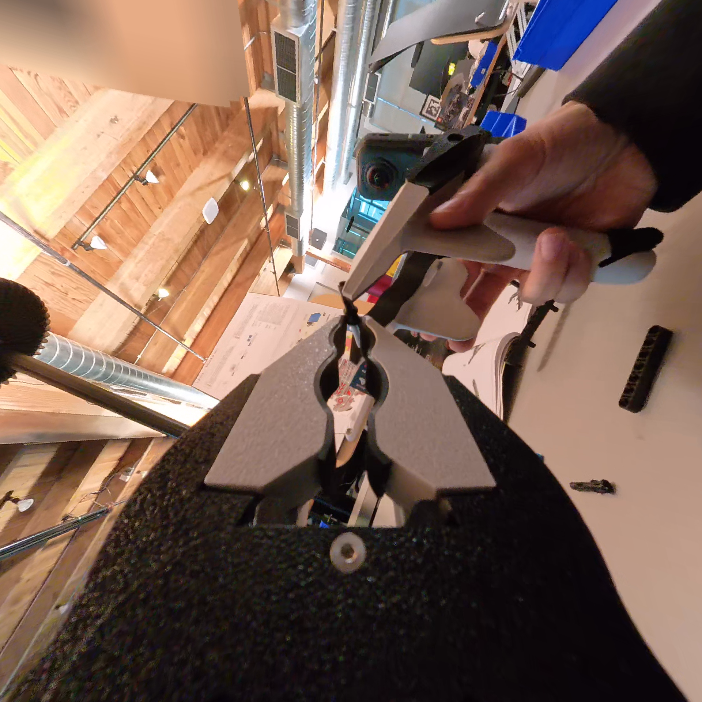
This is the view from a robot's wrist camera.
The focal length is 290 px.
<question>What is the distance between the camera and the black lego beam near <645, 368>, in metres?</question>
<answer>Around 0.176 metres.</answer>
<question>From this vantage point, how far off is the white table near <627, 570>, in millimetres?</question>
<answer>Around 150 millimetres.</answer>
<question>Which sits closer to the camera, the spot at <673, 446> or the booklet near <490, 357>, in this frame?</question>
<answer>That would be the spot at <673, 446>.</answer>
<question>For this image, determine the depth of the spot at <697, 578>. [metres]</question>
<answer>The camera is 0.125 metres from the spot at <697, 578>.</answer>
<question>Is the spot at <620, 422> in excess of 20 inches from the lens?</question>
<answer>No</answer>
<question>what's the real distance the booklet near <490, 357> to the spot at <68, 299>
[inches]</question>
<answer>approx 149.5 inches</answer>
